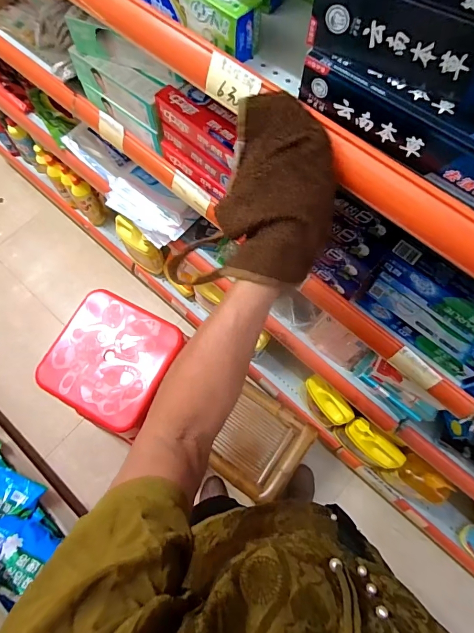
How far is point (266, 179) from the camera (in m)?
0.33
